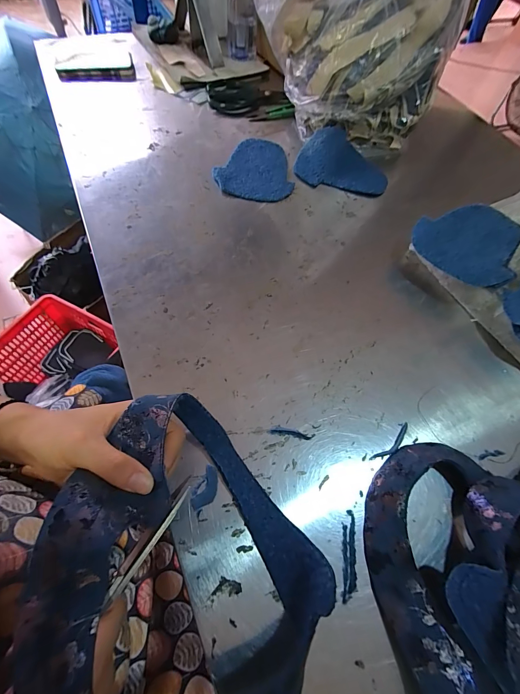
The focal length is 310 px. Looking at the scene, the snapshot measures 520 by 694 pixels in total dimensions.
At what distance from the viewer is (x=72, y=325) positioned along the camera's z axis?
1131mm

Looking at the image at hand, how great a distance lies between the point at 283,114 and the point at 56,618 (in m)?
0.783

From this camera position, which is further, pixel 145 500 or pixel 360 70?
pixel 360 70

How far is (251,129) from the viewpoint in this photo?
60.1 centimetres

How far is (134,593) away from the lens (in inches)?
13.10

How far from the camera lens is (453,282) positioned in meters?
0.420

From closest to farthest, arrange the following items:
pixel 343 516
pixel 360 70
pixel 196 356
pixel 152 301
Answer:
pixel 343 516, pixel 196 356, pixel 152 301, pixel 360 70

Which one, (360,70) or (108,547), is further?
(360,70)

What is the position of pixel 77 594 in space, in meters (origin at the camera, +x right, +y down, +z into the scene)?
(-0.104, 0.141, 0.163)

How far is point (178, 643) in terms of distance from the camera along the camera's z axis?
1.124 feet

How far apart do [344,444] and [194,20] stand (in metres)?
0.952

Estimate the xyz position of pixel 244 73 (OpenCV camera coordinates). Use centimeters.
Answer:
(-3.6, -58.6, 69.9)

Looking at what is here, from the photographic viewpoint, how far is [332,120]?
0.568 metres

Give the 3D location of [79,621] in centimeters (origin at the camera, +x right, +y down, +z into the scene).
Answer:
(-10.0, 15.2, 15.8)

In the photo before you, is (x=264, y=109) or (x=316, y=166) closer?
(x=316, y=166)

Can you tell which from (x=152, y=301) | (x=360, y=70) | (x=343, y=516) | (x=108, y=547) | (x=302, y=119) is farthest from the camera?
(x=302, y=119)

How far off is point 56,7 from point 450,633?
2481 millimetres

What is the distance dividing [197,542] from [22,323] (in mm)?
1055

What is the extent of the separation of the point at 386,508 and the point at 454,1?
0.722 meters

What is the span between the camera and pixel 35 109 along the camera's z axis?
1.325 meters

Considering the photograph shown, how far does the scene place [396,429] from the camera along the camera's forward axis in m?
0.320

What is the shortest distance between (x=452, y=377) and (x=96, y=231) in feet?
1.639

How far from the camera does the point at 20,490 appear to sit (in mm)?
343
